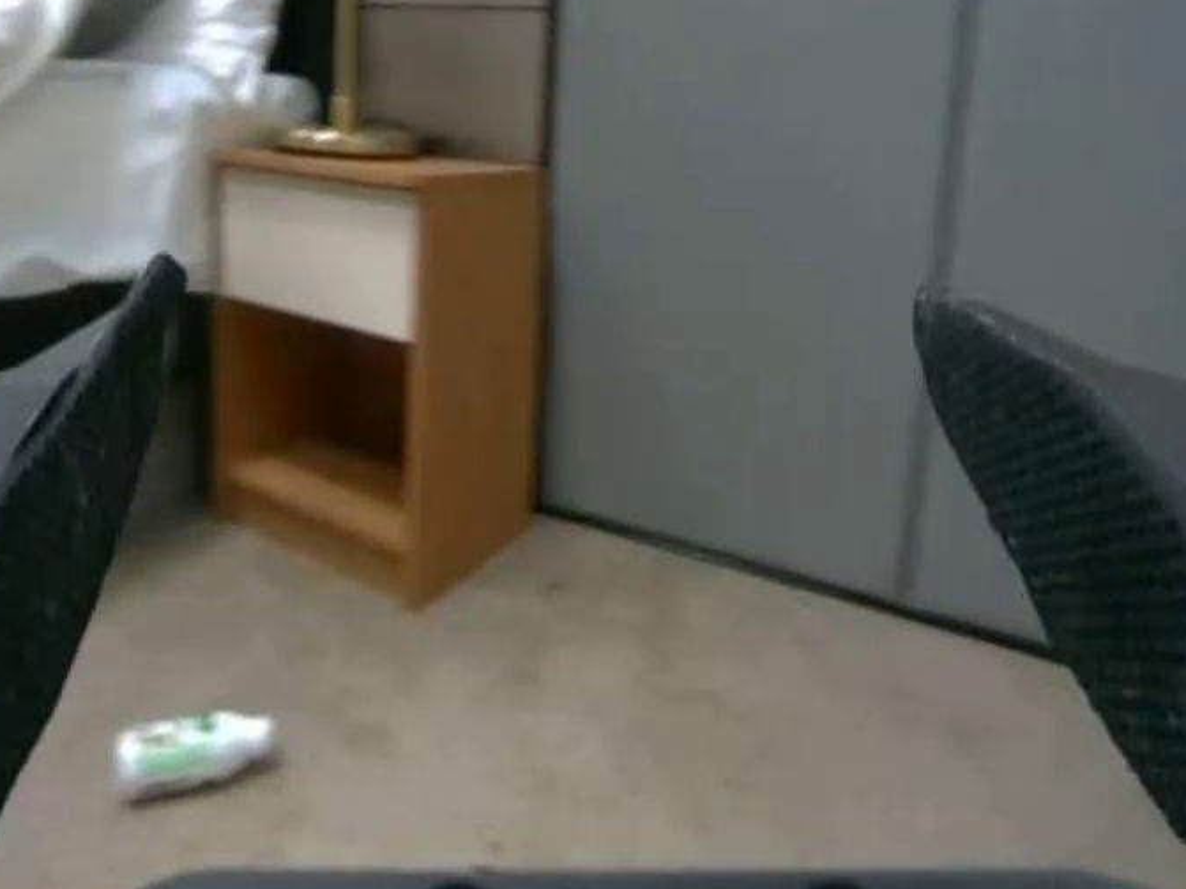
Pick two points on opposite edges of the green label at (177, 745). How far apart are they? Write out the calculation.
True size ≈ 6.5 cm
Edge pixels: (135, 751), (210, 741)
Size in the image = √((210 − 135)² + (751 − 741)²) = 76 px
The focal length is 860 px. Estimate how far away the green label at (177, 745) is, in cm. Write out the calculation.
Distance from the camera = focal length × true size / size in the image = 860 × 6.5 / 76 = 73.6 cm
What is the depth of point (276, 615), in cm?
107.6
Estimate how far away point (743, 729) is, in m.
0.93
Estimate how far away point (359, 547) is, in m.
1.18
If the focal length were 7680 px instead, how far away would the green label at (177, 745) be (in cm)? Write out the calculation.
Distance from the camera = focal length × true size / size in the image = 7680 × 6.5 / 76 = 656.8 cm
